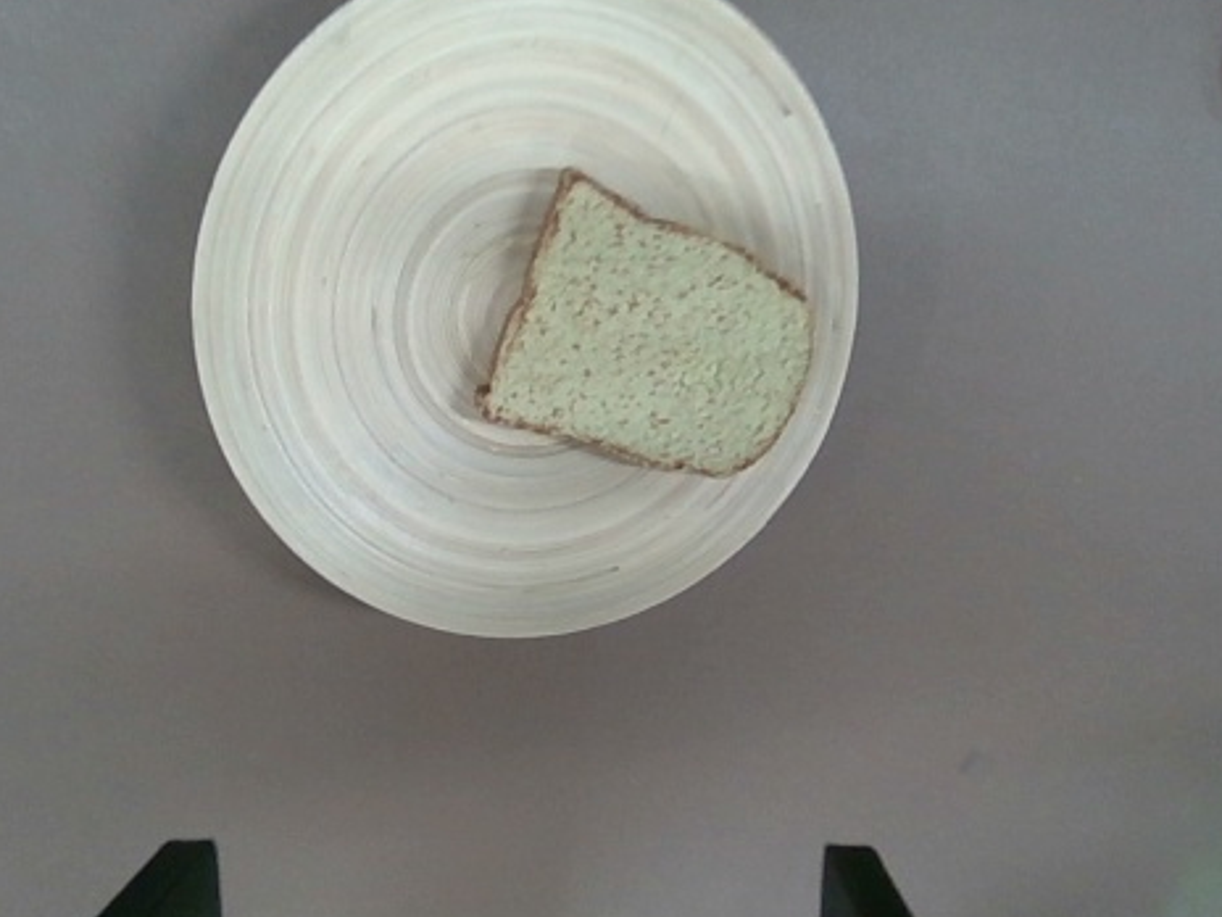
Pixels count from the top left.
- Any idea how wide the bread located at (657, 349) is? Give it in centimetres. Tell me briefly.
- Close to 14.2 cm.
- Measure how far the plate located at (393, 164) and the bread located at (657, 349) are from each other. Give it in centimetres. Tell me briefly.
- About 14.3 cm apart.
